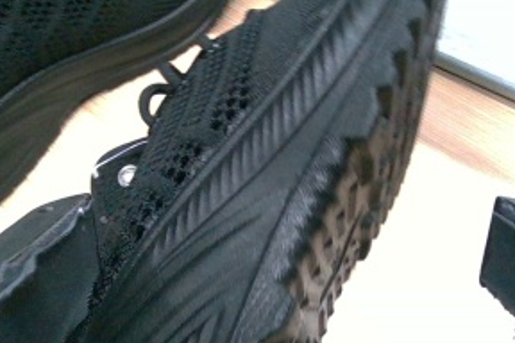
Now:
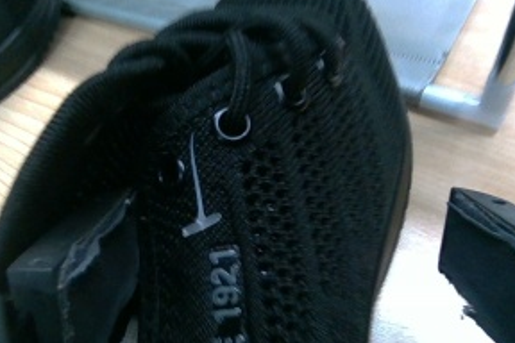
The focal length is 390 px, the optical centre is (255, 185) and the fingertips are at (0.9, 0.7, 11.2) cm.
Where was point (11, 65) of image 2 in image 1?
[193, 21]
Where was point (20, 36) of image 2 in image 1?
out of view
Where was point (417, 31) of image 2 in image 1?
out of view
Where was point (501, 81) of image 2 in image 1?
out of view
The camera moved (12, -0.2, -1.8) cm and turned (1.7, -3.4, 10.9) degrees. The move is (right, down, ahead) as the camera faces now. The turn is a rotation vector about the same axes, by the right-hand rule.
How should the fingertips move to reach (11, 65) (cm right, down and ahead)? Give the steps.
Match in image 1: (193, 21)
Lens distortion: small
Corrected for the turn = (193, 21) rotated by (-1.7, 3.4, -10.9) degrees = (189, 48)
Disparity in x = 189 - 11 = 178 px
Pixels from centre = 189 - 255 = -66 px
Depth = (focal length * move right - pixels from centre * move ahead) / disparity = (390 * 12 - (-66) * (-1.8)) / 178 = (4680 - 118.8) / 178 = 4561.2 / 178 = 25.6 cm
Right of the camera = (x - centre x) * depth / focal length = (11 - 255) * 25.6 / 390 = -16.0 cm
Down from the camera = (y - centre y) * depth / focal length = (65 - 185) * 25.6 / 390 = -7.9 cm
Offset = (right, down, depth) - fingertips = (-16.0, -7.9, 25.6) - (0.9, 0.7, 11.2) = (-16.9, -8.6, 14.4) cm
Is that point where the fingertips would close? no
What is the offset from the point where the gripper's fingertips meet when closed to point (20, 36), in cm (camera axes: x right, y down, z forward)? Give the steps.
Match in image 1: out of view, so can't triangulate
Depth ≈ 25.9 cm
Right of the camera = (x - centre x) * depth / focal length = (20 - 255) * 25.9 / 390 = -15.6 cm
Down from the camera = (y - centre y) * depth / focal length = (36 - 185) * 25.9 / 390 = -9.9 cm
Offset = (right, down, depth) - fingertips = (-15.6, -9.9, 25.9) - (0.9, 0.7, 11.2) = (-16.5, -10.6, 14.7) cm
Is that point where the fingertips would close? no
